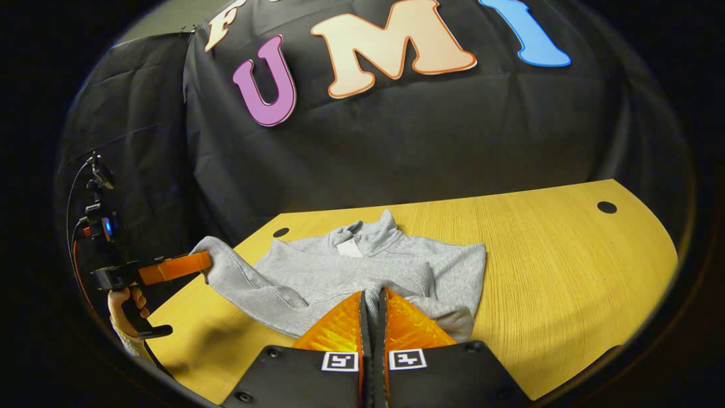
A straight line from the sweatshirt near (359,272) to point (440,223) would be 21.6 centimeters long.
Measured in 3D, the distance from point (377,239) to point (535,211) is 34.7 centimeters.
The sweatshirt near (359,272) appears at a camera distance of 34.3 centimeters.
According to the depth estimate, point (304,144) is 58.9 centimeters from the camera.
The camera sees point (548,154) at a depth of 36.6 centimeters.
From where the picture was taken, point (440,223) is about 44.0 centimeters away.
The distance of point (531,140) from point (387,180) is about 40.1 centimeters.
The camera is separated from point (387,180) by 56.1 centimeters.
